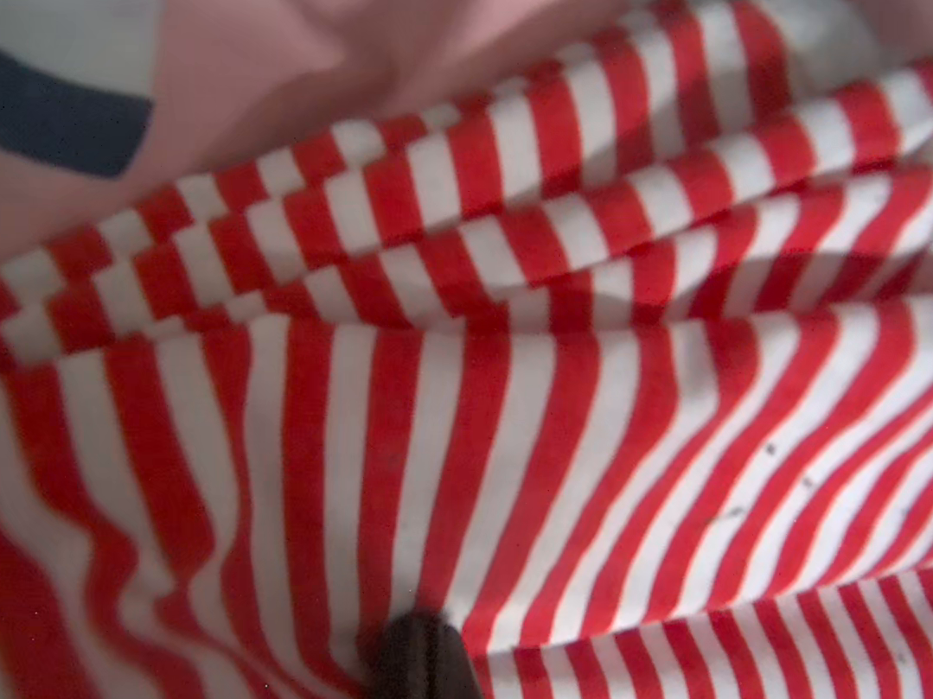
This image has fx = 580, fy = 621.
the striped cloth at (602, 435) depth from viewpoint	3.3 inches
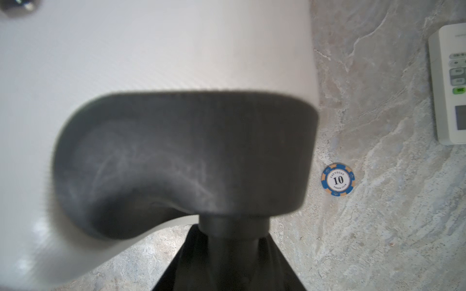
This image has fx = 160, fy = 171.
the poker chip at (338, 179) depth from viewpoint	8.6 inches
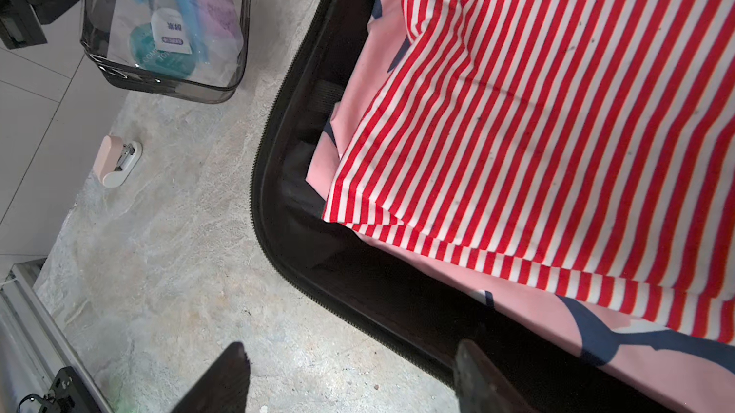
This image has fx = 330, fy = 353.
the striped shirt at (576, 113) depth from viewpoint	7.8 inches
